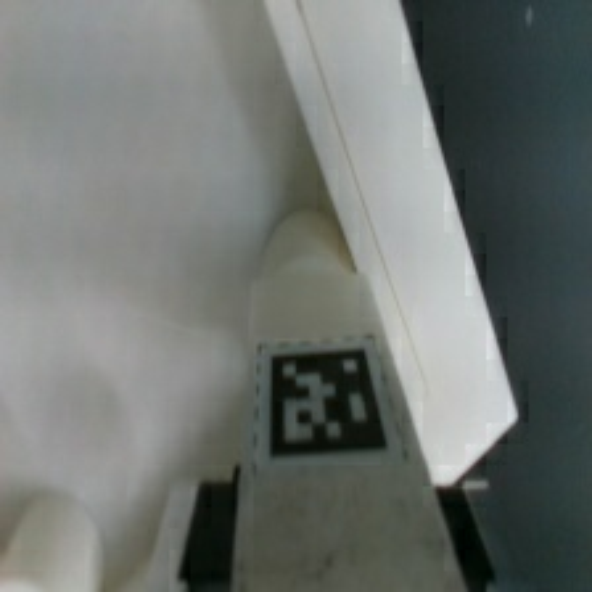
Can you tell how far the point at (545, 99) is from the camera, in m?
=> The depth is 0.136 meters.
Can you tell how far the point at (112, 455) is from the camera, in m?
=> The depth is 0.158 meters.
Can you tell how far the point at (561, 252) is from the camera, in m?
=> The depth is 0.147 meters.
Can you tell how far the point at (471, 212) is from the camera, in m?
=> The depth is 0.143 meters.
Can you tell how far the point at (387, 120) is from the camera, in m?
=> The depth is 0.107 meters.
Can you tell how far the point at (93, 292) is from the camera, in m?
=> The depth is 0.144 meters.
